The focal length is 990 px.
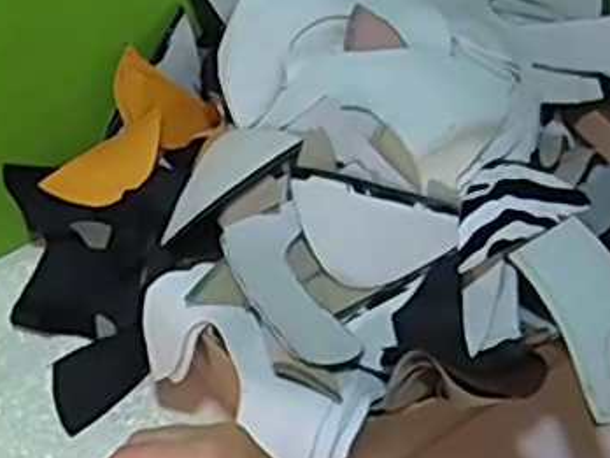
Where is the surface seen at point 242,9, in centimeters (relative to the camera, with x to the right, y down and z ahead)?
(-4.9, -17.0, 76.9)

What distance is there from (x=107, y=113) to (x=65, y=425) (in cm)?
23.5

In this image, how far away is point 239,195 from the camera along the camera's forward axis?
0.71 meters

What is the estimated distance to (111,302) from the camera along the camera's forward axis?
0.75 m

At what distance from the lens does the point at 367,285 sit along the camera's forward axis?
0.65 m

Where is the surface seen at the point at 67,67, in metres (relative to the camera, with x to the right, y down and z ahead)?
(-0.172, -0.117, 0.712)

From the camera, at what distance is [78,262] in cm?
75.4

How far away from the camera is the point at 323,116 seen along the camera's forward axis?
69.0cm

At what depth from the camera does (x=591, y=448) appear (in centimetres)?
68.4

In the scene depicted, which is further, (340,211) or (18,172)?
(18,172)

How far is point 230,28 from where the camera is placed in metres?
0.77

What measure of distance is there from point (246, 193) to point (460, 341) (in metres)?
0.19

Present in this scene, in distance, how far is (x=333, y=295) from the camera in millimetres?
657

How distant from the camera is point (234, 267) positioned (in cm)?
65.2

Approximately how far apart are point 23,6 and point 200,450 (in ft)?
1.26

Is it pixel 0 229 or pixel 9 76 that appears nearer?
pixel 9 76

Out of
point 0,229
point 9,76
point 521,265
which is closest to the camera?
point 521,265

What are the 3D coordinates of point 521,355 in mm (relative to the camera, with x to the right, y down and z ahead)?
(121, 71, 562)

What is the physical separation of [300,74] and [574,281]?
249mm

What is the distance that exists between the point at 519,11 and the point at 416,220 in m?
0.26

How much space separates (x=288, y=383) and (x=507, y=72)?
0.933ft

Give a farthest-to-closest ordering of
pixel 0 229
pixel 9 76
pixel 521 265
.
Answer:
pixel 0 229
pixel 9 76
pixel 521 265

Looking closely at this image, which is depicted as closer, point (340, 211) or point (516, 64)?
point (340, 211)
